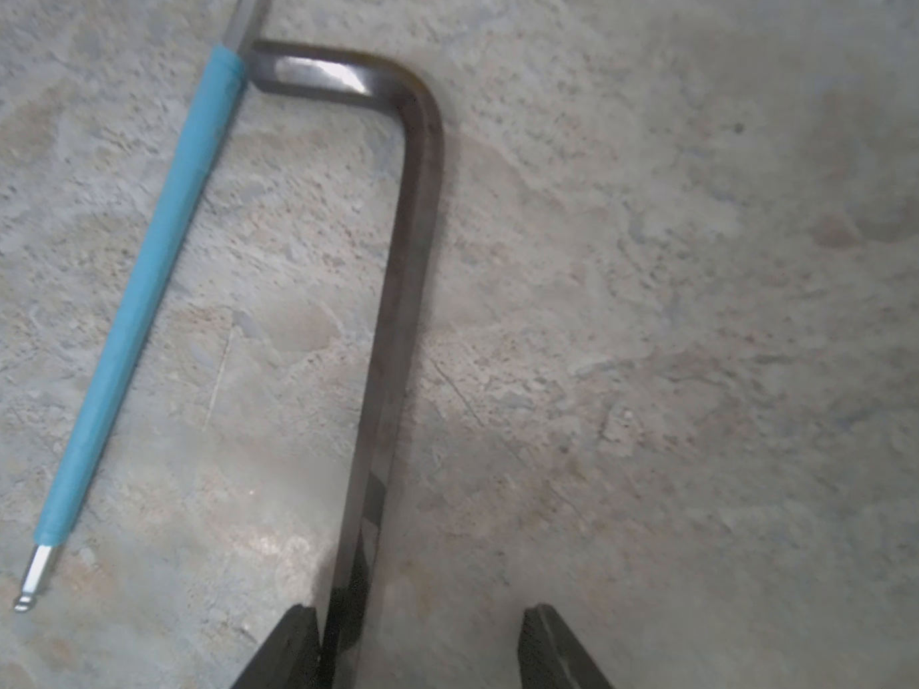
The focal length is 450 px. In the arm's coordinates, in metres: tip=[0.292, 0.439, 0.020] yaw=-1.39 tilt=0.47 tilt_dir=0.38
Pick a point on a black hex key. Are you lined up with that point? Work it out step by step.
Black hex key: pixel (407, 236)
Where the gripper would land: (425, 608)
Offset right in the picture ≈ -0.004 m
Offset up in the picture ≈ 0.075 m
Picture right, in the arm's axes = (cos(yaw), sin(yaw)) = (cos(-1.39), sin(-1.39)) = (0.180, -0.984)
Picture up, in the arm's axes = (-sin(yaw), cos(yaw)) = (0.984, 0.180)
Move = offset right * picture right + offset up * picture up = -0.004 * (0.180, -0.984) + 0.075 * (0.984, 0.180) = (0.073, 0.017) m
Goal = tip + move = (0.292, 0.439) + (0.073, 0.017) = (0.365, 0.456) m
Distance to move = sqrt(0.073^2 + 0.017^2) = 0.075 m
Lined up (within 0.02 m)? 0.075 >= 0.02, so no
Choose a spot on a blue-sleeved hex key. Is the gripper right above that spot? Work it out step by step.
Blue-sleeved hex key: pixel (143, 306)
Where the gripper would land: (425, 608)
Offset right in the picture ≈ -0.063 m
Offset up in the picture ≈ 0.062 m
Picture right, in the arm's axes = (cos(yaw), sin(yaw)) = (cos(-1.39), sin(-1.39)) = (0.180, -0.984)
Picture up, in the arm's axes = (-sin(yaw), cos(yaw)) = (0.984, 0.180)
Move = offset right * picture right + offset up * picture up = -0.063 * (0.180, -0.984) + 0.062 * (0.984, 0.180) = (0.050, 0.073) m
Goal = tip + move = (0.292, 0.439) + (0.050, 0.073) = (0.342, 0.512) m
Distance to move = sqrt(0.050^2 + 0.073^2) = 0.088 m
Lined up (within 0.02 m)? 0.088 >= 0.02, so no
